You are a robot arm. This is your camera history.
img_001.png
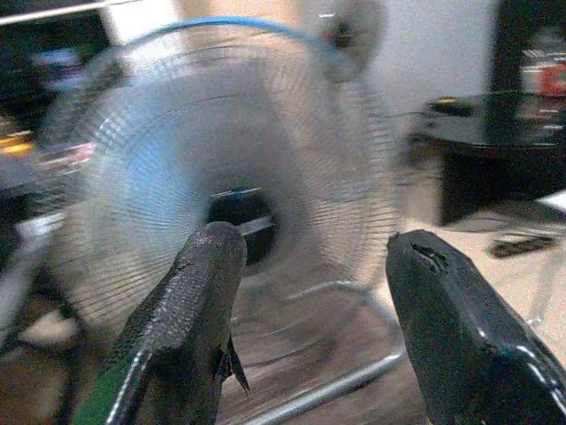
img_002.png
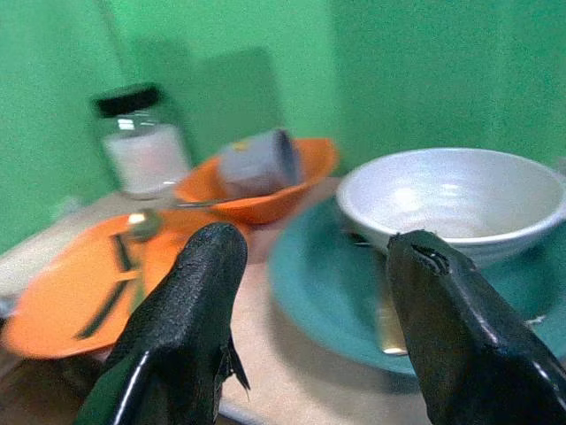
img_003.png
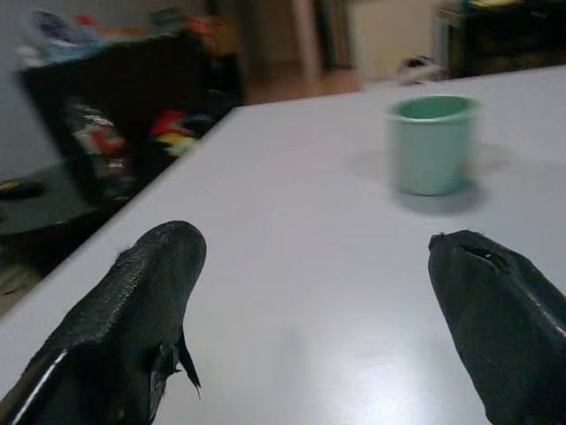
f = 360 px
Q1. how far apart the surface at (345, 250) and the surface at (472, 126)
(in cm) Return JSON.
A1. {"result_cm": 15.4}

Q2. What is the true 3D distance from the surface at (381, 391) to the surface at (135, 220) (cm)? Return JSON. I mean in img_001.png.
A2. {"result_cm": 43.6}

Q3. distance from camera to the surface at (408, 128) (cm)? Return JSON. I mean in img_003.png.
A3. {"result_cm": 32.1}

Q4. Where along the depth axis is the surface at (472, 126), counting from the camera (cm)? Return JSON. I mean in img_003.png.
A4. {"result_cm": 31.2}

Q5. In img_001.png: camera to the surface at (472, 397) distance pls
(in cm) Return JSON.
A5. {"result_cm": 6.3}

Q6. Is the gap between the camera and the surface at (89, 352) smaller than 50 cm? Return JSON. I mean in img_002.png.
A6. {"result": true}

